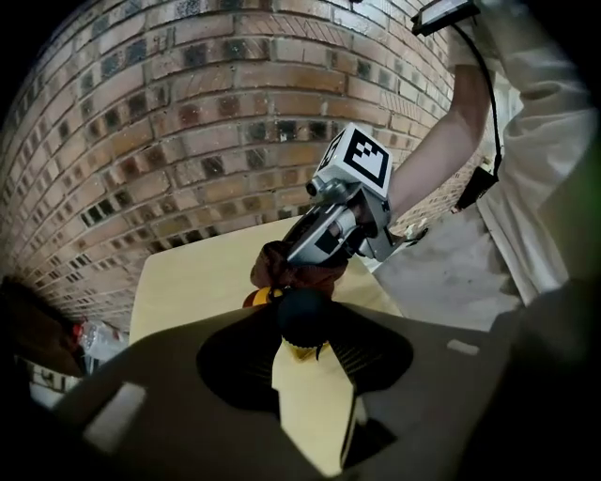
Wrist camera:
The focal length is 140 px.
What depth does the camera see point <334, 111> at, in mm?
274
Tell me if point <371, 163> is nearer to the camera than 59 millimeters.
No
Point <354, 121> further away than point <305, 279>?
Yes
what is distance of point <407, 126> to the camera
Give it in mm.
357
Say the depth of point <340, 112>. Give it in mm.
280
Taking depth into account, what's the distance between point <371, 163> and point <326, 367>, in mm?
302
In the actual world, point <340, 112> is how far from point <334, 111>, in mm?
17
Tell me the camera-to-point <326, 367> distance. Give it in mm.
186
